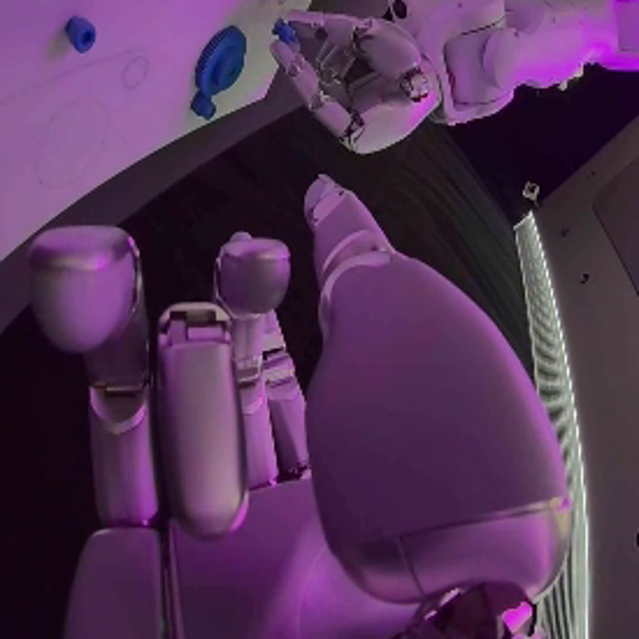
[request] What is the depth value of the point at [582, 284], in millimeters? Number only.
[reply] 1923
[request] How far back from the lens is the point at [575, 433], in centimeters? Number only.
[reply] 153.2
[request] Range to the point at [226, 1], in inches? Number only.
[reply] 7.9
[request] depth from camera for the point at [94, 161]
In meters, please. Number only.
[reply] 0.203
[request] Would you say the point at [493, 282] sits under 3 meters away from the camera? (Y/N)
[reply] Y
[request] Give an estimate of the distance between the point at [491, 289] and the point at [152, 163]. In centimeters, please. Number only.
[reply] 205.0
